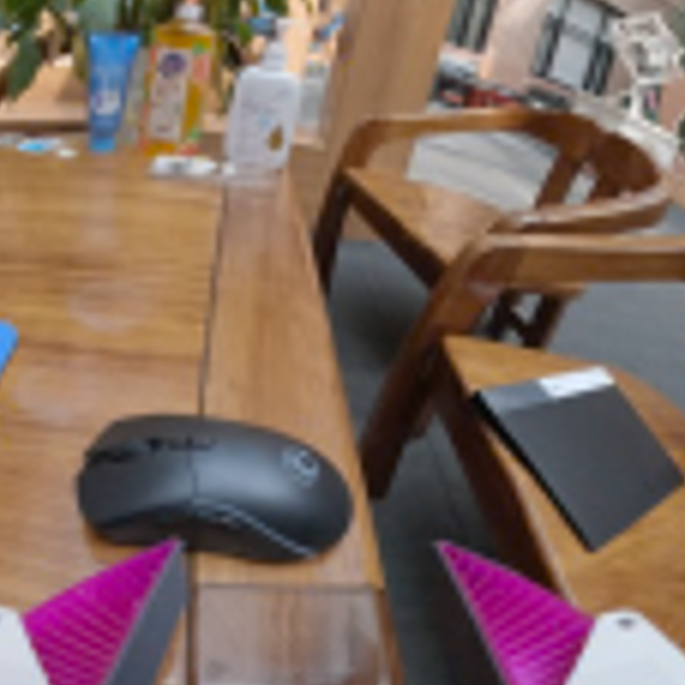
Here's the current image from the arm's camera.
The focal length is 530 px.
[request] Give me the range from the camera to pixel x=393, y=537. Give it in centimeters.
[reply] roughly 92.2 cm
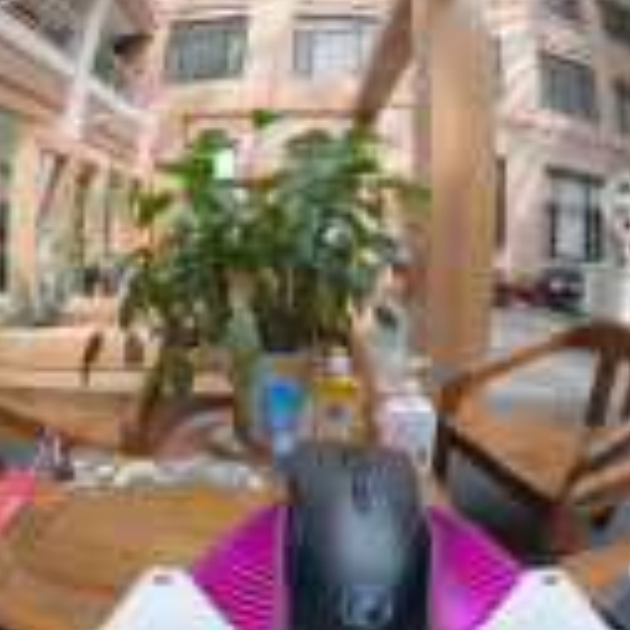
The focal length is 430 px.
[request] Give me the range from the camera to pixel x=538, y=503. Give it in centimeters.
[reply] roughly 86.1 cm
